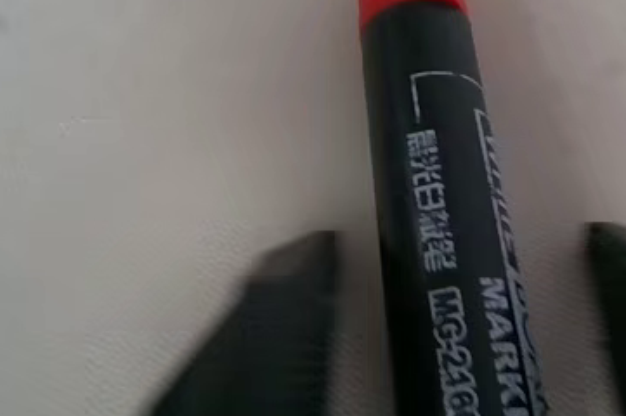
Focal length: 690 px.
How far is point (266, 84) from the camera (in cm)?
12.0
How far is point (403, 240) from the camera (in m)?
0.085
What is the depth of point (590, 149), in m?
0.112
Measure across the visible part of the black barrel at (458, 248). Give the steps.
True size ~ 1.7 cm
Opposite edges: (382, 262), (512, 239)
Apparent size = sqrt((512 - 382)**2 + (262 - 239)**2) = 132 px
